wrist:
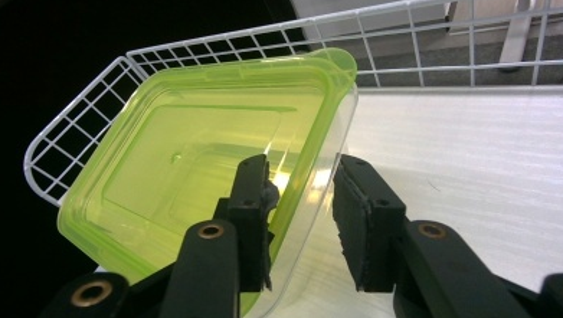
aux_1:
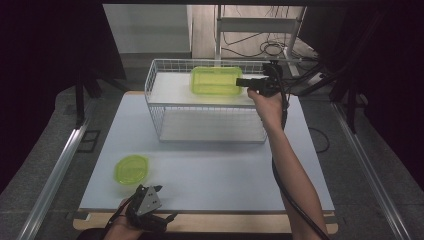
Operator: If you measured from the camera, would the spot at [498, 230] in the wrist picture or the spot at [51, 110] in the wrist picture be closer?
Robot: the spot at [498, 230] in the wrist picture
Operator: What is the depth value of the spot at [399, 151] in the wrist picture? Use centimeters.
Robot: 15.8 cm
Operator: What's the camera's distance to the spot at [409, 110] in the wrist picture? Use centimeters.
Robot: 17.3 cm
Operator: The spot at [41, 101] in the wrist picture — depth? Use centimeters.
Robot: 89.6 cm
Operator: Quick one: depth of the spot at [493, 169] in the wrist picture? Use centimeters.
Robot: 13.3 cm
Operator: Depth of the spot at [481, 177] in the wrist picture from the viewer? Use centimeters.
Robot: 13.3 cm
